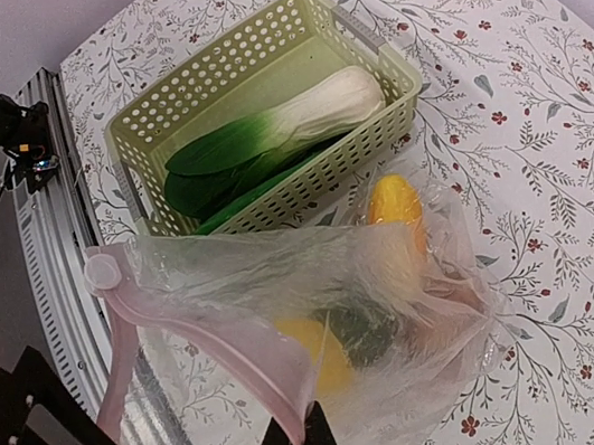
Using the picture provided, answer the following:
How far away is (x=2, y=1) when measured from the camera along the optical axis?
1.561ft

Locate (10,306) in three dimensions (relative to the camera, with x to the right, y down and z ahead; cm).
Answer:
(-45.1, 13.4, 47.4)

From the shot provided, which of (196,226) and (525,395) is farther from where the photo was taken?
(196,226)

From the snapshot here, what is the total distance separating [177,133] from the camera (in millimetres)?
465

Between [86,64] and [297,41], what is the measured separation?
0.41m

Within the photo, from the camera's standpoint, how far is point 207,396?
14.06 inches

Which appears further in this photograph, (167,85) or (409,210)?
(167,85)

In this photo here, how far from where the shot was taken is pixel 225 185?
36.1cm

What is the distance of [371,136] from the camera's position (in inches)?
13.44

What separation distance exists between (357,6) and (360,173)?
0.830 ft

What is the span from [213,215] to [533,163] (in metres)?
0.34

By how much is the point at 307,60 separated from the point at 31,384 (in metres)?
0.44

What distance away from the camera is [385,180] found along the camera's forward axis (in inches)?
12.97

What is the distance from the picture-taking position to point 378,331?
0.29 meters

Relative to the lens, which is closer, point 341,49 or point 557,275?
point 557,275

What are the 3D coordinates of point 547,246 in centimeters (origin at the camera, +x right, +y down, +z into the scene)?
(24.3, 2.4, 31.5)

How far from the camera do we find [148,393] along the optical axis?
37.5 cm
